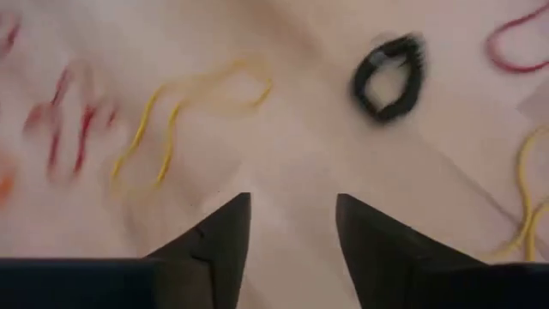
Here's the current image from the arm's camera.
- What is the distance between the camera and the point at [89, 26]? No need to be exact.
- Close to 24 centimetres.
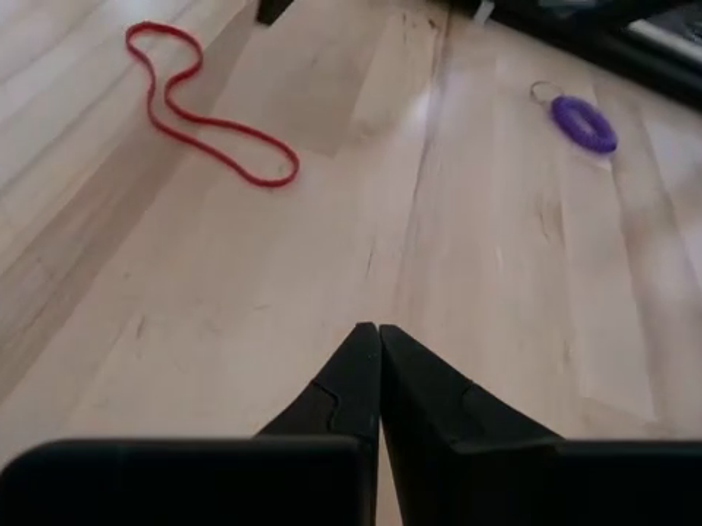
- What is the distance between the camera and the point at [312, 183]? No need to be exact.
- Close to 23 centimetres.
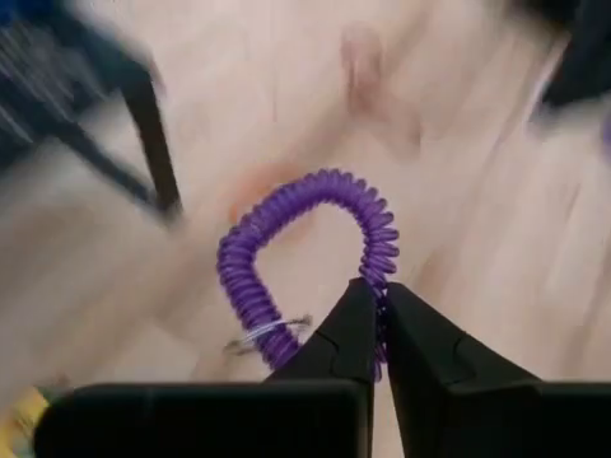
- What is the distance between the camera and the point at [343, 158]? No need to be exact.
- Close to 34 centimetres.
